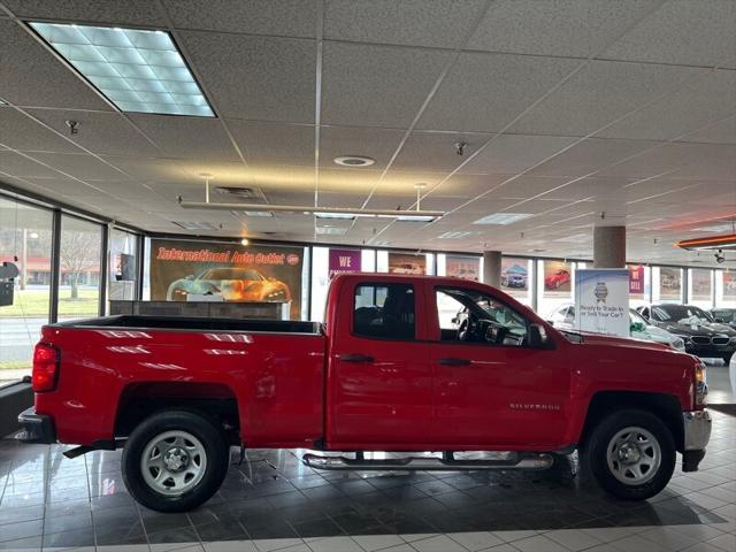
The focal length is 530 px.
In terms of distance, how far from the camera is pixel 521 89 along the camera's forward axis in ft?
13.0

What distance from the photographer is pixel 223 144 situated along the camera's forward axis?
18.4ft

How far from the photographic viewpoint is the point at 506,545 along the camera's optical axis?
353 centimetres

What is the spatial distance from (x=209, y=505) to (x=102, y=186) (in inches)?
229

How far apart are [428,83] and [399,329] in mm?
1899

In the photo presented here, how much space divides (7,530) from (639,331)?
11800mm

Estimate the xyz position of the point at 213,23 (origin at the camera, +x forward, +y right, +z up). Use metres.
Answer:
(3.10, -0.90, 1.47)

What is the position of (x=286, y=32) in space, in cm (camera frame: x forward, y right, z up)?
(318, -48, 145)

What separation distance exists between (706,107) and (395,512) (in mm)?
4009

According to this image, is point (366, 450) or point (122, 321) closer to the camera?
point (366, 450)

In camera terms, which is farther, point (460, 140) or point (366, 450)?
point (460, 140)

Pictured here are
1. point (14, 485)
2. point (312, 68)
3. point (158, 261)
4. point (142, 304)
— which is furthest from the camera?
point (158, 261)

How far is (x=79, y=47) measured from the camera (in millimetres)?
3455

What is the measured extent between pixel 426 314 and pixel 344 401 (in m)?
0.97

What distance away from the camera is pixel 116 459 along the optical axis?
5.11 metres

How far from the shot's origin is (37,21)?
3.10 meters

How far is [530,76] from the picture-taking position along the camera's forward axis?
12.3ft

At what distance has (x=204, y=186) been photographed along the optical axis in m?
7.94

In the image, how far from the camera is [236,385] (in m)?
3.95

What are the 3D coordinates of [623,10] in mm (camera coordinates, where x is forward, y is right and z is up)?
(2881, 1384, 1434)

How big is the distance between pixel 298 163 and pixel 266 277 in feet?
32.8

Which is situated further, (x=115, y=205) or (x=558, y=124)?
(x=115, y=205)

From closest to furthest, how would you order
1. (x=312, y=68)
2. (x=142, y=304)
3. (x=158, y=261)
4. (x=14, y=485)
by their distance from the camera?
(x=312, y=68), (x=14, y=485), (x=142, y=304), (x=158, y=261)
